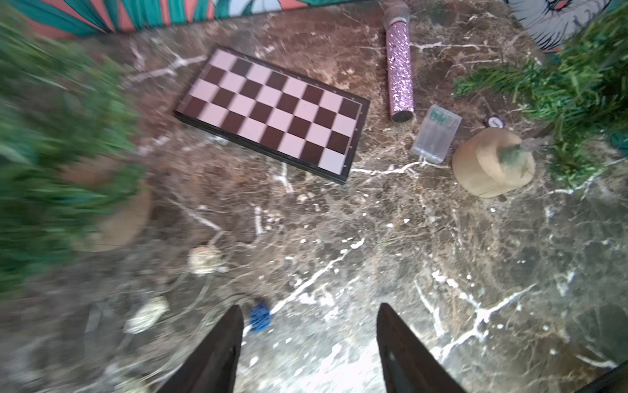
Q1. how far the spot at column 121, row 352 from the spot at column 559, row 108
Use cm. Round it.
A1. About 52 centimeters

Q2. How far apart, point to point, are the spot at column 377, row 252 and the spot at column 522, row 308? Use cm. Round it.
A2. About 21 centimeters

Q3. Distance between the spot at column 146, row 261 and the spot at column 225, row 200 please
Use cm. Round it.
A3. About 12 centimeters

